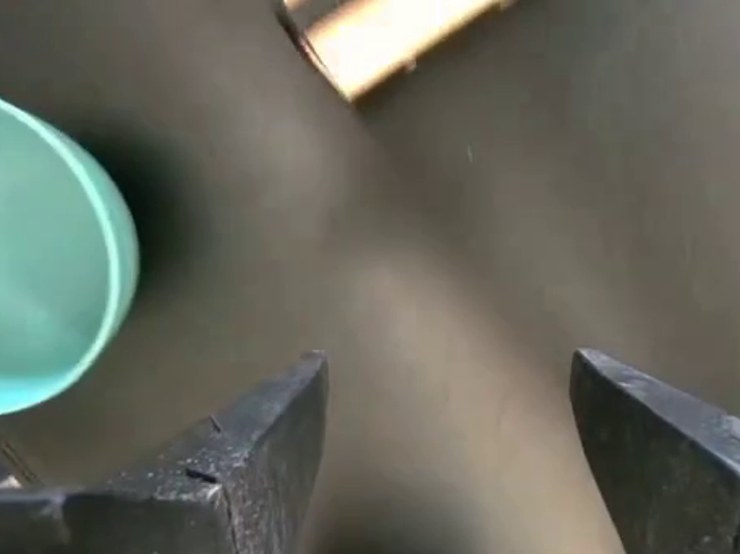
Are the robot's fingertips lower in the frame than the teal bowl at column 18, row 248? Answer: Yep.
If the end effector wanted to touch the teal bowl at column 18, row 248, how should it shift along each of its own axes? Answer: 0.227 metres left / 0.022 metres down / 0.180 metres forward.
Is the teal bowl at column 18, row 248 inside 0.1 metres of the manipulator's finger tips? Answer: Nope.
